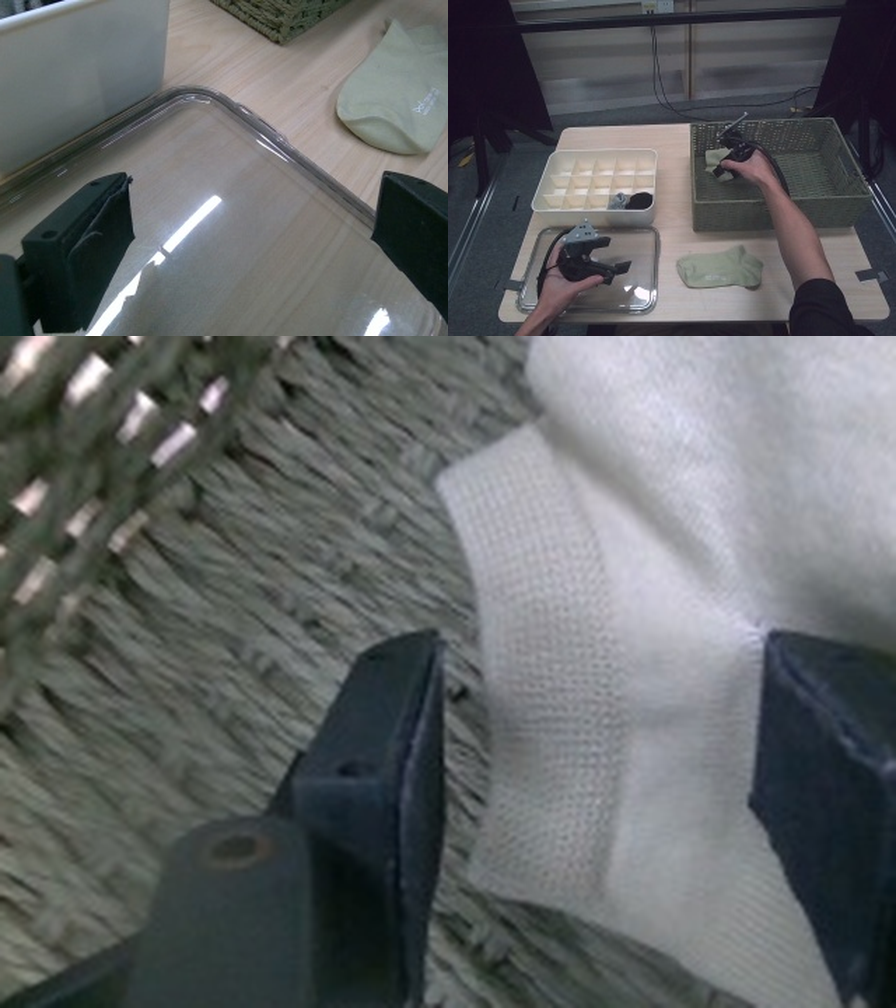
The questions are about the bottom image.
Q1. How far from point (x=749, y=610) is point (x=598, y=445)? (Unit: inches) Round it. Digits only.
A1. 1

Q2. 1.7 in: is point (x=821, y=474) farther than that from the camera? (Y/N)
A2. Y

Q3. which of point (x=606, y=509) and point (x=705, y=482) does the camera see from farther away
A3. point (x=606, y=509)

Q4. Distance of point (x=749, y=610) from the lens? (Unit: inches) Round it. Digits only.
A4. 3

